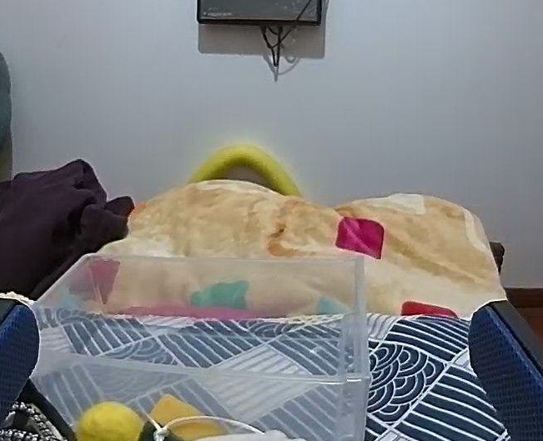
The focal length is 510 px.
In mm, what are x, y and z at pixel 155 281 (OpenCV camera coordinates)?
(-105, 57, 461)

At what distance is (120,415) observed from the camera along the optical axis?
297mm

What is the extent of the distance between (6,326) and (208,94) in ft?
5.341

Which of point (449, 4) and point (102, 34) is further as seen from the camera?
point (102, 34)

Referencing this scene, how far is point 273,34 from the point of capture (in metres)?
1.567

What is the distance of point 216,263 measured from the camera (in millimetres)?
444

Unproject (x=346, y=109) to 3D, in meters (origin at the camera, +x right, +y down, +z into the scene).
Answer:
(0.243, -0.354, 1.624)

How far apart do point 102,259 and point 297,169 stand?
129.5 cm

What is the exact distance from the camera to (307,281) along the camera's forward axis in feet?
1.443

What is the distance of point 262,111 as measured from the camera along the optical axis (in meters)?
1.657

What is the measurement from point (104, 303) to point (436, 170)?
1.398m

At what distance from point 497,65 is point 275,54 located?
28.88 inches

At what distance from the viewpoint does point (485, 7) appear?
1456 millimetres

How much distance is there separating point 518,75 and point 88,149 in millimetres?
1514

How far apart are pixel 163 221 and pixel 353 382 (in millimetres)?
713

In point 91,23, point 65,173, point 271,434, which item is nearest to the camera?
point 271,434

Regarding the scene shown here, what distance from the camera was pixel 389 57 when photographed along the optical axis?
155.1 cm

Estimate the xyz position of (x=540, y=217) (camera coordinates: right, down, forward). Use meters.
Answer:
(0.962, 0.008, 1.667)

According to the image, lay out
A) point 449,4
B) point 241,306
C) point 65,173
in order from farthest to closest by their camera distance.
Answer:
point 449,4
point 65,173
point 241,306

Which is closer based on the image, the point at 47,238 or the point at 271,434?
the point at 271,434

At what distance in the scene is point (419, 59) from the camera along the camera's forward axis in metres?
1.542

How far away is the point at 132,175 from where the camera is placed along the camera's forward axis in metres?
1.781

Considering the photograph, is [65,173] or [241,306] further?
[65,173]
